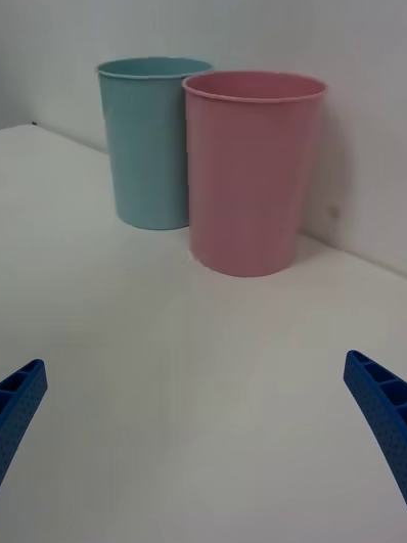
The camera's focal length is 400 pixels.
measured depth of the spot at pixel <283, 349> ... 42 centimetres
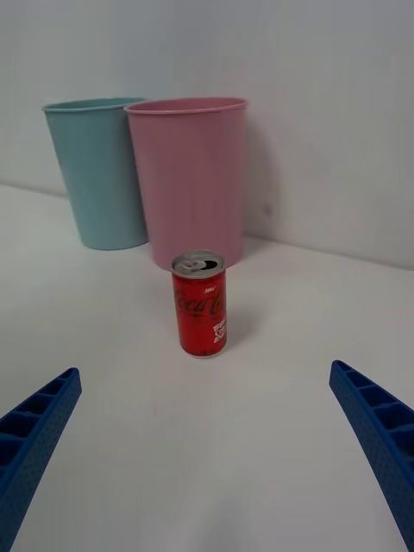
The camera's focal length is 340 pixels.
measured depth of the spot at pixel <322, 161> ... 48 centimetres
